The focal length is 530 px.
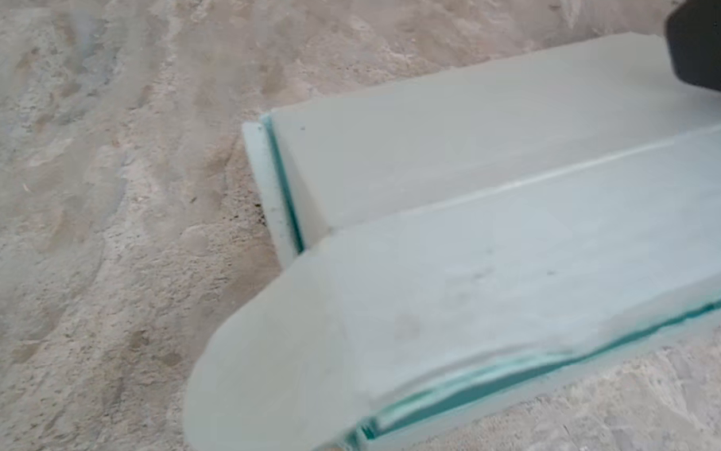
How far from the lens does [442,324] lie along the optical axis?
0.08 metres

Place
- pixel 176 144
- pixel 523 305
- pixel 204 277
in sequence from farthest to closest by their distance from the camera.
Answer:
pixel 176 144 > pixel 204 277 > pixel 523 305

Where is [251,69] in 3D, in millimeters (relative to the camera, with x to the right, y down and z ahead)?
(-45, -61, 258)

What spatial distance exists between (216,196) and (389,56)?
0.10 metres

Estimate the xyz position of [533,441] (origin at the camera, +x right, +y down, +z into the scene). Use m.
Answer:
(0.059, 0.069, 0.166)

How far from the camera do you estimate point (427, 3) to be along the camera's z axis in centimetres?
28.1

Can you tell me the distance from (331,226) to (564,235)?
0.04m

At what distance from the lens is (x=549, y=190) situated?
0.326 feet

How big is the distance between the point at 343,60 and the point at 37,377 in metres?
0.17

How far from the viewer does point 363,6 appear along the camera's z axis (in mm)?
279

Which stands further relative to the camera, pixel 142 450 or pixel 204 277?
pixel 204 277

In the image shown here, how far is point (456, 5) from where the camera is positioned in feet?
0.92

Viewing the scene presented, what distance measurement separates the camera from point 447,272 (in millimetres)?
87

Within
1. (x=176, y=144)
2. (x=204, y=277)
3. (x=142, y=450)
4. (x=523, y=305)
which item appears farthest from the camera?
(x=176, y=144)

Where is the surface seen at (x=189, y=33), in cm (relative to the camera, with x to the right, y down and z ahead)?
(-7.3, -7.7, 27.0)

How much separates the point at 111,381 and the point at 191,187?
0.245ft

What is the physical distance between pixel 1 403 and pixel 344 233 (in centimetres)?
14.8

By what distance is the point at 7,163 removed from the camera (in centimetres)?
23.4

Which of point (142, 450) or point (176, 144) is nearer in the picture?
point (142, 450)

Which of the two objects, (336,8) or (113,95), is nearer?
(113,95)

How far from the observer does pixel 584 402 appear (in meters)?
0.17

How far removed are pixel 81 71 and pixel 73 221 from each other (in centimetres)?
7.1

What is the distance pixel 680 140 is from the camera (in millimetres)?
105
